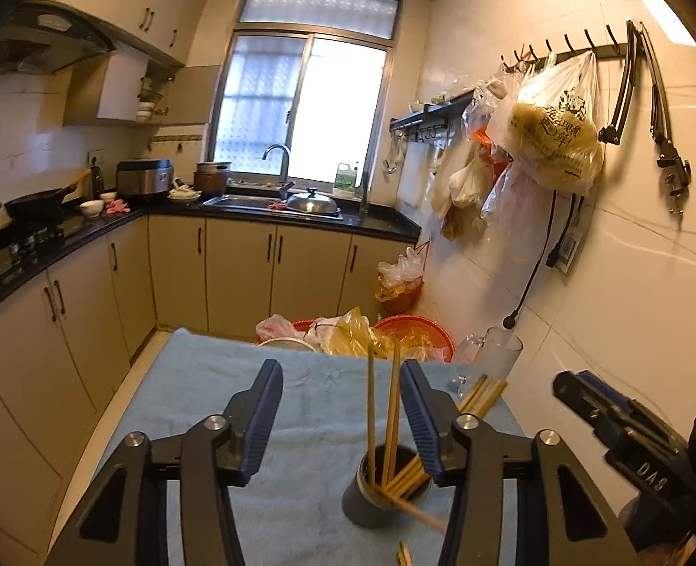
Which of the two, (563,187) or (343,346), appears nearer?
(563,187)

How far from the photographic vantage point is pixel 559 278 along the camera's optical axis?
1.798 ft

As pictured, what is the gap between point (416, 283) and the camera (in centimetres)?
130.1

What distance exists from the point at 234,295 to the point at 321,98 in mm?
1415

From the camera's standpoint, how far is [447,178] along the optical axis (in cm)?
99.6

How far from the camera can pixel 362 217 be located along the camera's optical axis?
1.620m

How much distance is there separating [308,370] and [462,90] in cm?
98.0

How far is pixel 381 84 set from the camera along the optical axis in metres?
1.643

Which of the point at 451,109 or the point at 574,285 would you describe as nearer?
the point at 574,285

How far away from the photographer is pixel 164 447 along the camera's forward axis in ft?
0.212

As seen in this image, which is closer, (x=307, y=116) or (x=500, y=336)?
(x=500, y=336)

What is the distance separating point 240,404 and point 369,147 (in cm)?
199.7

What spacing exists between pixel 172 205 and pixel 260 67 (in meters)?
1.189

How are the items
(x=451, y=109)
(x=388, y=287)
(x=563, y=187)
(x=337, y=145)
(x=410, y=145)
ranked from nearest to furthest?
(x=563, y=187)
(x=451, y=109)
(x=388, y=287)
(x=410, y=145)
(x=337, y=145)

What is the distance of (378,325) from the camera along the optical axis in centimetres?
100.5

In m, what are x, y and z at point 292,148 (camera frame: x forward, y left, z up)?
(1.800, 0.375, 0.922)

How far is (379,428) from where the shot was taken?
0.424 m

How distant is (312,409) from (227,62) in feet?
7.125

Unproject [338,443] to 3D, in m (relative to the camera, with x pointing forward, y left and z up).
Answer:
(0.384, 0.013, -0.239)

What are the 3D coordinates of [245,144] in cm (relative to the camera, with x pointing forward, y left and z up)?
(177.0, 71.6, 97.6)

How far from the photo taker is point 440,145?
1.211 m

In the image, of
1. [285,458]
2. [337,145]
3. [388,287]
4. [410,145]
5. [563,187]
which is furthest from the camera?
[337,145]

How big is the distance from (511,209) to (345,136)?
1511mm
